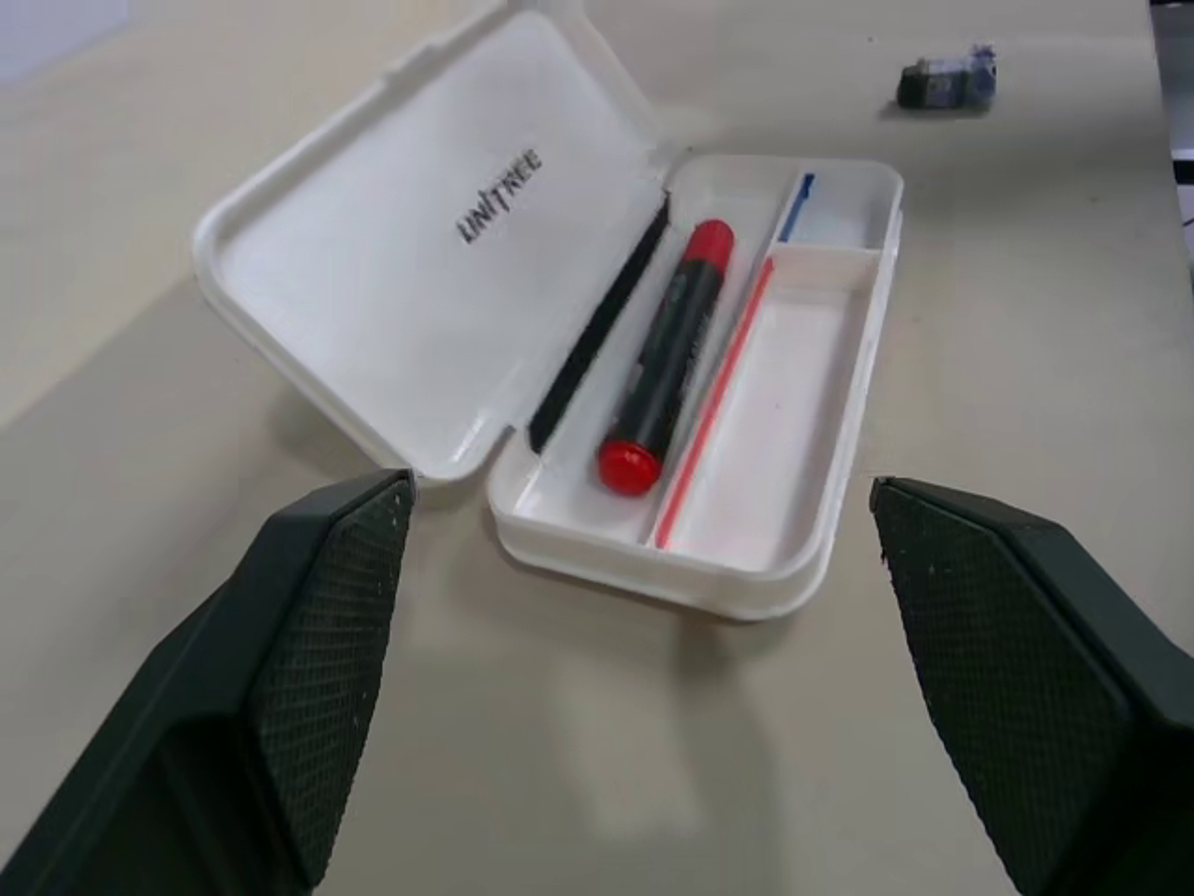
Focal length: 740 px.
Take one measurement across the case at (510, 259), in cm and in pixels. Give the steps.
True size ≈ 16.0 cm
Edges: (298, 145), (855, 445)
Size in the image = √((855 - 298)² + (445 - 145)²) = 633 px
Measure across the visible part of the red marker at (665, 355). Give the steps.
True size ≈ 1.6 cm
Edges: (644, 348), (695, 366)
Size in the image = √((695 - 644)² + (366 - 348)²) = 54 px
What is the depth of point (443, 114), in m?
0.218
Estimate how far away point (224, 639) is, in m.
0.062
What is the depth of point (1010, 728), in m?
0.070
